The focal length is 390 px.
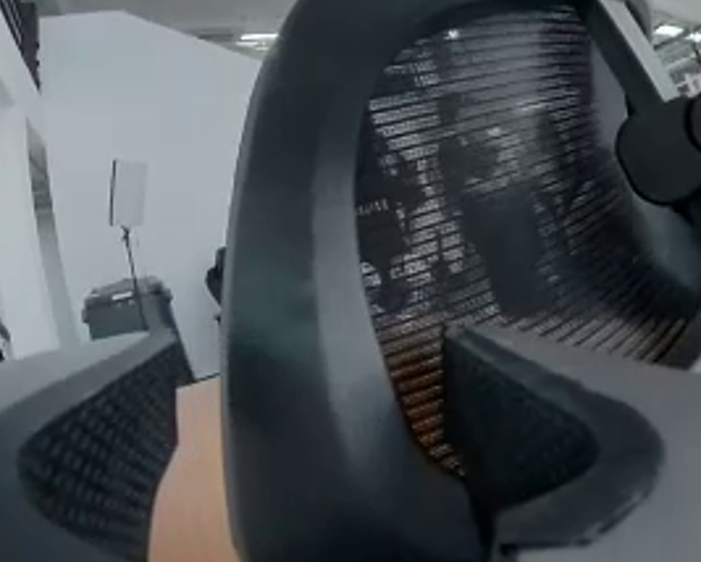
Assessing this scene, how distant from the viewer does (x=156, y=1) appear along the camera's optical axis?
5190 millimetres

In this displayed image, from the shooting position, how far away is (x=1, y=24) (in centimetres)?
141.3

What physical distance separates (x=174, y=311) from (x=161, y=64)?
217.2 centimetres

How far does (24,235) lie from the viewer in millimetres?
1948

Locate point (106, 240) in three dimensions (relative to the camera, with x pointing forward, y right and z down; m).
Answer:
(2.878, -1.944, -0.227)

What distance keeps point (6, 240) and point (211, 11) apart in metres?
6.435

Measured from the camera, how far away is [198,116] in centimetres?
311.4

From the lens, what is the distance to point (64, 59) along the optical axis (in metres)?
2.531

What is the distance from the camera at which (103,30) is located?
2.638 meters

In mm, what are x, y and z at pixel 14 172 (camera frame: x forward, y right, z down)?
(1887, -2044, -518)

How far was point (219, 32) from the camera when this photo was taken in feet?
21.561

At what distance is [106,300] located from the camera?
235.1cm

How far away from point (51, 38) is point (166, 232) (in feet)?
6.789

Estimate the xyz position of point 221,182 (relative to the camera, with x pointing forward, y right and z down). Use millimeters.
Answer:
(3256, -1118, -815)

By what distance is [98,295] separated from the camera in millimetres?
2353
